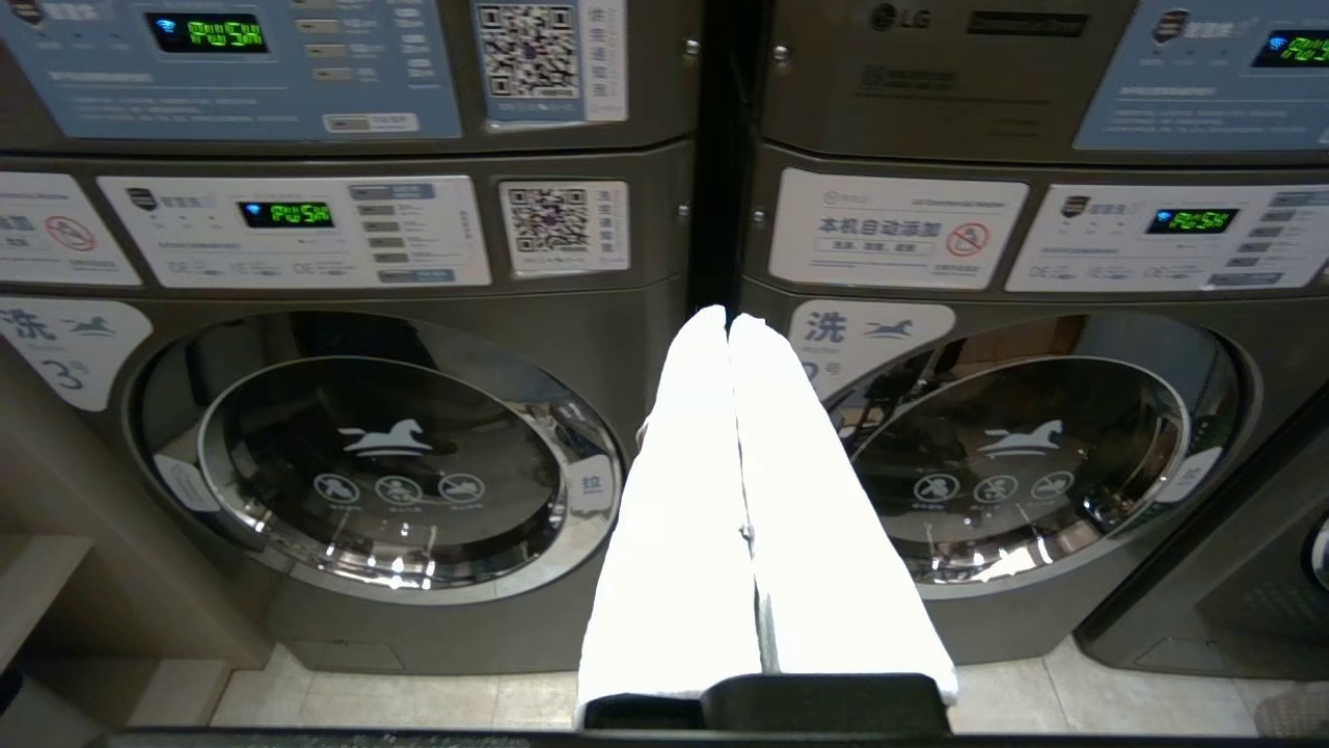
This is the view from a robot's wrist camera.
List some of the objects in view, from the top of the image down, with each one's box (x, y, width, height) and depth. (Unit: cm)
- gray washing machine: [736, 0, 593, 664], 59.5 cm
- gray washing machine: [0, 0, 701, 158], 45.5 cm
- gray washing machine: [0, 141, 691, 533], 73.2 cm
- gray washing machine: [1077, 393, 252, 287], 101.4 cm

